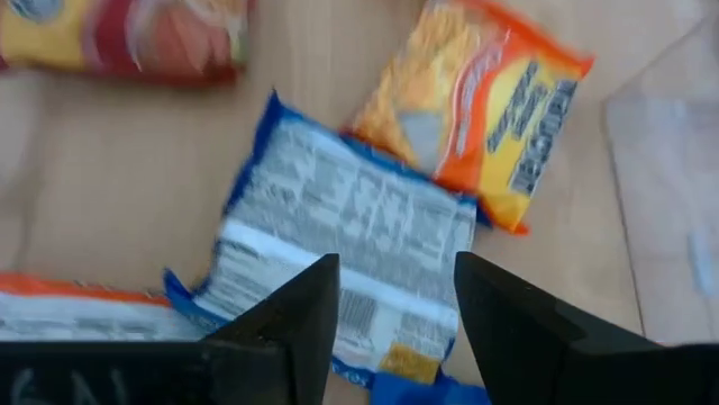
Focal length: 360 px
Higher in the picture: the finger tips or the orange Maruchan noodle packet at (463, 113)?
the orange Maruchan noodle packet at (463, 113)
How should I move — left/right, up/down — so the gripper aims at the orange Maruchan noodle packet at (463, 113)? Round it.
right: 4 cm, up: 3 cm
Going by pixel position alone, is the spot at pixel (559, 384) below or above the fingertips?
below
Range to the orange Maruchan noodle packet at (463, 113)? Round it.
~19 cm
